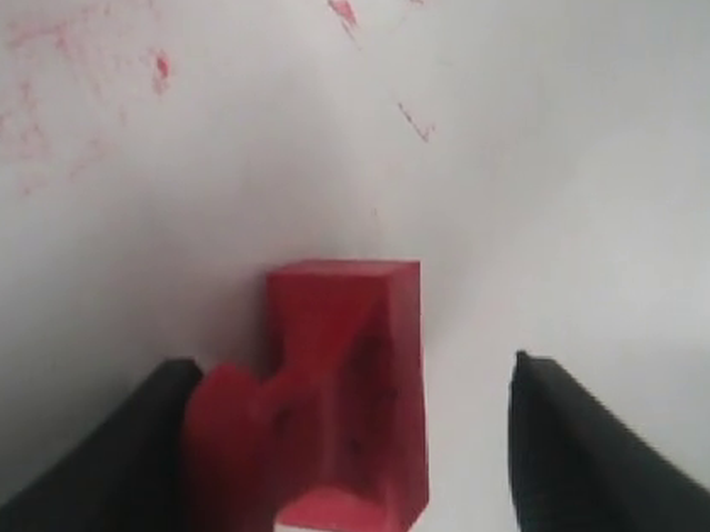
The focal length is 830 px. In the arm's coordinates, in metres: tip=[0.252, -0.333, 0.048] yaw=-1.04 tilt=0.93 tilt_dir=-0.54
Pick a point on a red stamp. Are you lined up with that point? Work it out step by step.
Red stamp: pixel (344, 412)
Where the gripper would land if lowered vertically: (345, 416)
Offset right in the picture ≈ 0.001 m
Offset up in the picture ≈ 0.001 m
Picture right, in the arm's axes = (cos(yaw), sin(yaw)) = (cos(-1.04), sin(-1.04)) = (0.506, -0.862)
Picture up, in the arm's axes = (-sin(yaw), cos(yaw)) = (0.862, 0.506)
Move = offset right × picture right + offset up × picture up = 0.001 × (0.506, -0.862) + 0.001 × (0.862, 0.506) = (0.001, 0.000) m
Target = tip + move = (0.252, -0.333) + (0.001, 0.000) = (0.253, -0.333) m
Length of the move = √(0.001² + 0.000²) = 0.001 m
Lined up (within 0.02 m)? 0.001 < 0.02, so yes
